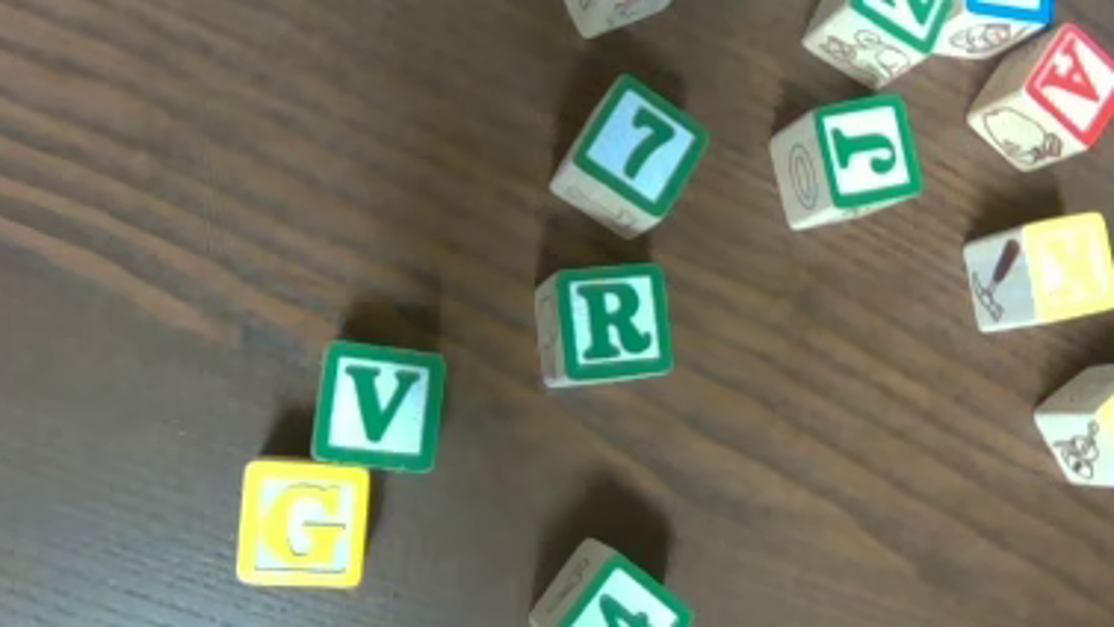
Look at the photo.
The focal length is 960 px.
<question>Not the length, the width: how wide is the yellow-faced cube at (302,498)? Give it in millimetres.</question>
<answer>30 mm.</answer>
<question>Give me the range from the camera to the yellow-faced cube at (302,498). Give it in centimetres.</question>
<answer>23.7 cm.</answer>
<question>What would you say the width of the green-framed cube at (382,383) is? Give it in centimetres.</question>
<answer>3.0 cm.</answer>
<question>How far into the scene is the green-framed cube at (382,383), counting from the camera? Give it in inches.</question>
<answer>9.5 in.</answer>
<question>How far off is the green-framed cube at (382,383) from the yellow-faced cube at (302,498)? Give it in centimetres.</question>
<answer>3.5 cm.</answer>
